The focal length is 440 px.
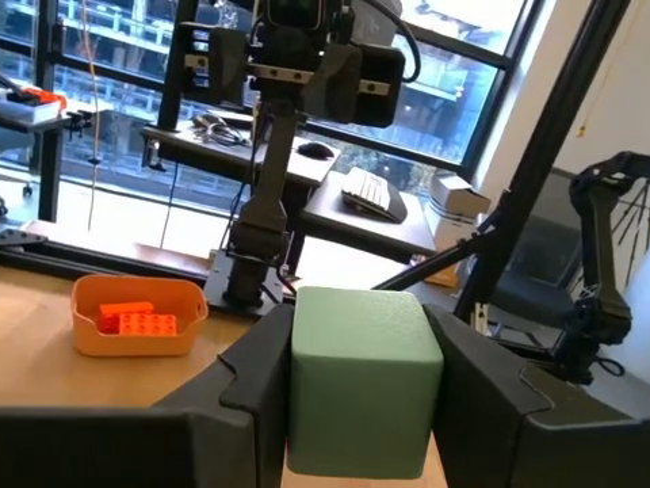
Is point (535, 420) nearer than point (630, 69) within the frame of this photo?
Yes

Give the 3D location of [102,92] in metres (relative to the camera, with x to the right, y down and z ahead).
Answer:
(-1.596, -1.081, 3.103)

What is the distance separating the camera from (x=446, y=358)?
8.3cm

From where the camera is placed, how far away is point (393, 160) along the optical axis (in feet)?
11.658

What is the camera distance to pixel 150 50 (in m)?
3.055

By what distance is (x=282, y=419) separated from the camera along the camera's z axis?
0.269 ft

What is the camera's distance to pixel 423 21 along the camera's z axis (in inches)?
128.38

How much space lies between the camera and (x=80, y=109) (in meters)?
2.017

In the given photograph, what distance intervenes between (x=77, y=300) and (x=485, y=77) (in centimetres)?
356.5

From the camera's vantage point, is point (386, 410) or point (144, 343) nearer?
point (386, 410)

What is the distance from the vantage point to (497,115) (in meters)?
3.430

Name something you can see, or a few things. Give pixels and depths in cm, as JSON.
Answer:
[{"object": "mint-green block", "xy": [364, 377], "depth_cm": 8.2}]

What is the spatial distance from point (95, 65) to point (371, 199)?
274.9 cm

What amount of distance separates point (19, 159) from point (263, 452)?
3.633 meters

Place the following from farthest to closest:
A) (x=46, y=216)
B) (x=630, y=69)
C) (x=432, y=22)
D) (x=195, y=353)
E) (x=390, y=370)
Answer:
(x=432, y=22), (x=630, y=69), (x=46, y=216), (x=195, y=353), (x=390, y=370)

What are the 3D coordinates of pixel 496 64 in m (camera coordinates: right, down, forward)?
(1.314, -1.376, 3.366)

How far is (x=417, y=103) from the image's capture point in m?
3.456

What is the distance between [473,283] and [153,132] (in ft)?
2.678
